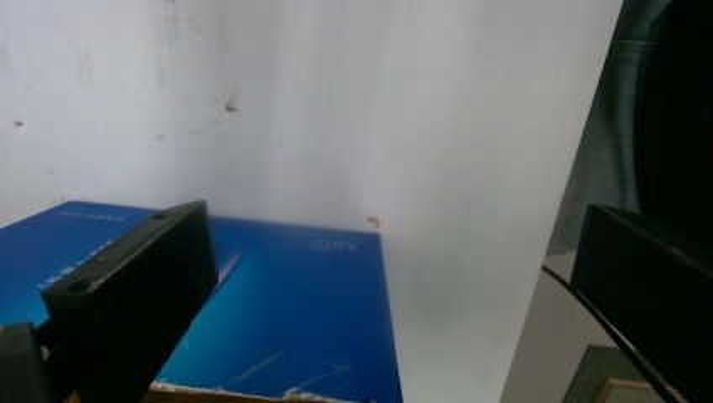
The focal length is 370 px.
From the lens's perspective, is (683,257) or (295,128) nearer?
(683,257)

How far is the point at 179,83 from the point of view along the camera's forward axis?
9.97 inches

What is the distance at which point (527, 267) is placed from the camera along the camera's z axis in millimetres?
304

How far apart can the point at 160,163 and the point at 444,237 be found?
226mm

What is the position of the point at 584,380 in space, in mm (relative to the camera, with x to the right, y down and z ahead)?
(723, 568, 1151)

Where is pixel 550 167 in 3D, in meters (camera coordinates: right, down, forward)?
(0.146, -0.026, 0.274)

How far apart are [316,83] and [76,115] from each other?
17.6 cm

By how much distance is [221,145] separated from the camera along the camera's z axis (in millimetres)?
268

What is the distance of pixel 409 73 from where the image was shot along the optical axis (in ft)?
0.824

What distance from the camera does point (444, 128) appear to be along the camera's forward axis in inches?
10.41

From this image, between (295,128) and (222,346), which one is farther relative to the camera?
(295,128)

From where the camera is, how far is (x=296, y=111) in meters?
0.260

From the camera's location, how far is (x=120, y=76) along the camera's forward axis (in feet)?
0.826

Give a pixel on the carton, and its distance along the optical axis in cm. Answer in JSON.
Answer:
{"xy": [286, 309], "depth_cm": 18.8}

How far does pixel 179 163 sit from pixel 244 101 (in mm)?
70

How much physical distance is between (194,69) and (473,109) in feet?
0.646

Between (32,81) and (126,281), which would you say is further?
(32,81)

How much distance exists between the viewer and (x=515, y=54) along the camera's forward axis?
0.812 feet
